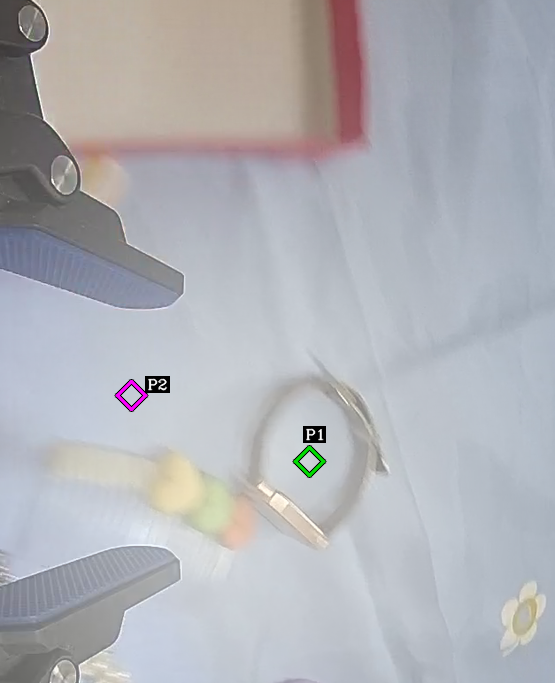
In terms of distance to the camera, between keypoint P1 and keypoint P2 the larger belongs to keypoint P1.
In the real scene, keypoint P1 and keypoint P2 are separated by 7.5 centimetres, point to point.
